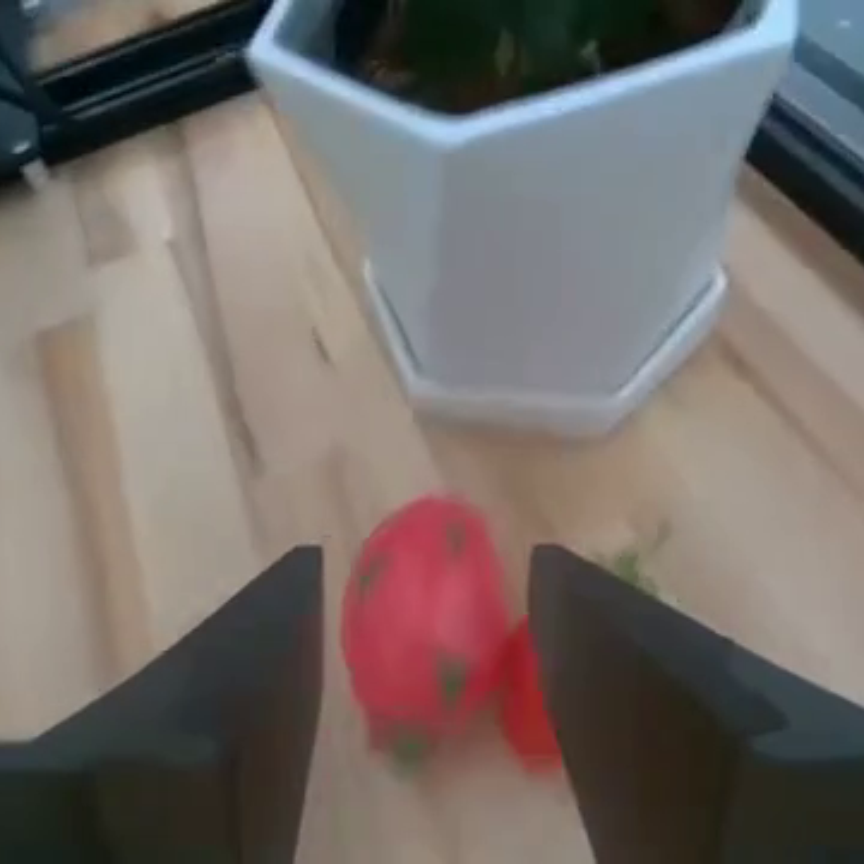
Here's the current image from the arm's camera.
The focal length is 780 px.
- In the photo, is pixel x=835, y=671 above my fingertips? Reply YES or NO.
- NO.
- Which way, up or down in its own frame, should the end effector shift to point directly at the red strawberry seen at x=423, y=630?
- In the end effector's frame, pointing straight at the red strawberry seen at x=423, y=630 requires the gripper to move down.
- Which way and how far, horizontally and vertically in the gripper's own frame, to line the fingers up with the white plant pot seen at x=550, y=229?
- Move the gripper 36 mm right and 36 mm up.
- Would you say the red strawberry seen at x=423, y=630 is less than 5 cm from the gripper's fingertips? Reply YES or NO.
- NO
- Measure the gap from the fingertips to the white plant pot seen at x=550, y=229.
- Distance is 116 mm.
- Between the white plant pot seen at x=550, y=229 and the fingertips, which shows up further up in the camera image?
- The white plant pot seen at x=550, y=229 is further up in the camera image.
